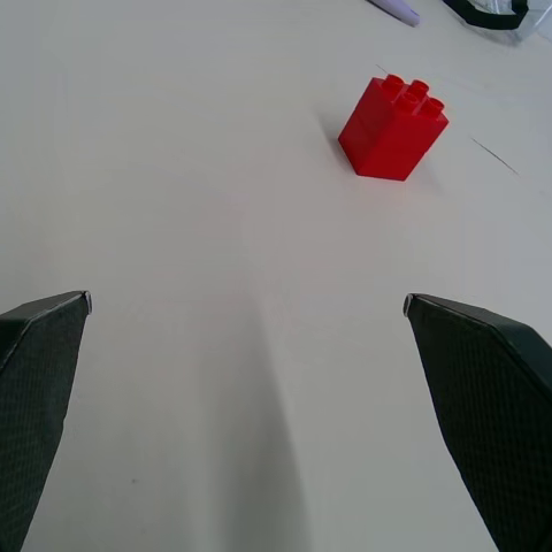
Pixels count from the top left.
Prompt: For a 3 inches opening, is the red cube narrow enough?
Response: yes

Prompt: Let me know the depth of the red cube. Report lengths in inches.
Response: 8.6

